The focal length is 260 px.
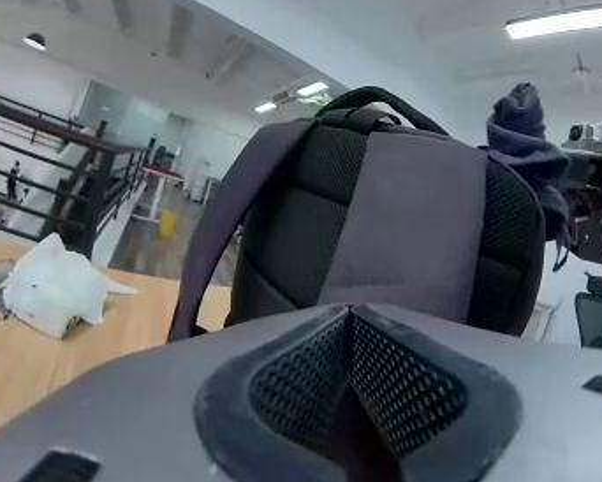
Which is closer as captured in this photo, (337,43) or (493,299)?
(493,299)

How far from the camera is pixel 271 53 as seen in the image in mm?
1960

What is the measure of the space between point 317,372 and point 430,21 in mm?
3555

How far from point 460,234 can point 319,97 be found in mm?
4590

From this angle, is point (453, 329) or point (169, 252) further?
point (169, 252)

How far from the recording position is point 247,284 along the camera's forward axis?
0.928 feet

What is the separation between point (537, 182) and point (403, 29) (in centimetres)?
329.2

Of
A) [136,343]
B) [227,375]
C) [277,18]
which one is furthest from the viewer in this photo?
[277,18]

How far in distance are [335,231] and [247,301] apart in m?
0.132

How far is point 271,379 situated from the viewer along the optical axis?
81mm

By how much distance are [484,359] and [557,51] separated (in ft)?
11.778

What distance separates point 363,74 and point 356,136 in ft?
8.619

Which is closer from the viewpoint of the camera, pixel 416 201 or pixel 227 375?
pixel 227 375

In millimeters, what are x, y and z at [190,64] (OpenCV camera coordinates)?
(-2632, -3775, 5005)

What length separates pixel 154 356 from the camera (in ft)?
0.265

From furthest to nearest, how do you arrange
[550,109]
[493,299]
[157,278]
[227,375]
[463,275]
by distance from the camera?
[550,109] → [157,278] → [493,299] → [463,275] → [227,375]

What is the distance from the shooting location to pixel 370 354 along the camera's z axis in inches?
4.00

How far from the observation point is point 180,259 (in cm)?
288.4

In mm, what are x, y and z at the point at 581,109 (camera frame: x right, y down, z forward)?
(3122, -1287, 1726)

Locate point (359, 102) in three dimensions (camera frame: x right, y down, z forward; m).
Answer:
(0.056, -0.135, 0.233)

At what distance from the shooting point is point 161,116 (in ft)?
17.708

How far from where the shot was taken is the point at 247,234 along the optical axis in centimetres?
29.6

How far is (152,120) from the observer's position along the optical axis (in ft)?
17.518
